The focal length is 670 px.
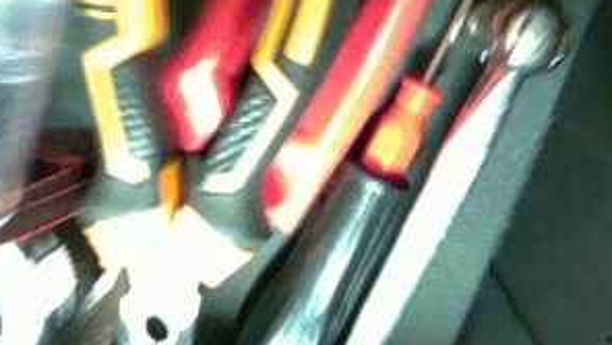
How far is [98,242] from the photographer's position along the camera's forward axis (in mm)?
148

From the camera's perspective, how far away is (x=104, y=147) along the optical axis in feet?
0.449

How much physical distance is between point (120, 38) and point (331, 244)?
71 millimetres

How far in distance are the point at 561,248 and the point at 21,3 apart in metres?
0.121

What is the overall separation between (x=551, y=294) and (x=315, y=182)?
2.21 inches

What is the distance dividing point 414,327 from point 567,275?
0.182ft

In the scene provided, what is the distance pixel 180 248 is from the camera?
145 mm

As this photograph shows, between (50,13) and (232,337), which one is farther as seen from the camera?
(232,337)

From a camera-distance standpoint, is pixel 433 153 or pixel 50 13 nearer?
pixel 50 13

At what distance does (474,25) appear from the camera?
14.9 cm

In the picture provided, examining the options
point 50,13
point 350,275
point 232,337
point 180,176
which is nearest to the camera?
point 50,13

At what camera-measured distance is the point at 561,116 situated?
16.3 centimetres

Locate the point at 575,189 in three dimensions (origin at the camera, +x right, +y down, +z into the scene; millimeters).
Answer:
(58, 3, 147)

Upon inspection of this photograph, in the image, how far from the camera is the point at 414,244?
16.4 cm

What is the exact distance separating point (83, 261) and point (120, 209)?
0.081ft

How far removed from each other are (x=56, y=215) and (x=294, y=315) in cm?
6.4

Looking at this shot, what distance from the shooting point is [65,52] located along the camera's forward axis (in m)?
0.127

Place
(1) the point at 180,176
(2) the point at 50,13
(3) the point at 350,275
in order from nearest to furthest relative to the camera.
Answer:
(2) the point at 50,13, (1) the point at 180,176, (3) the point at 350,275

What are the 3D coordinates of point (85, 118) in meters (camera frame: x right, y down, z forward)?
(-0.045, -0.011, 0.135)

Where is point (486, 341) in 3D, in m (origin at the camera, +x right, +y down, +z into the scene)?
(0.045, 0.042, 0.171)

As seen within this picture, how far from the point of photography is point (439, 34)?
155 mm

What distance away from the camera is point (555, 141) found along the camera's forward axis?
0.162 m

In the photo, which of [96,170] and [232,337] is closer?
[96,170]
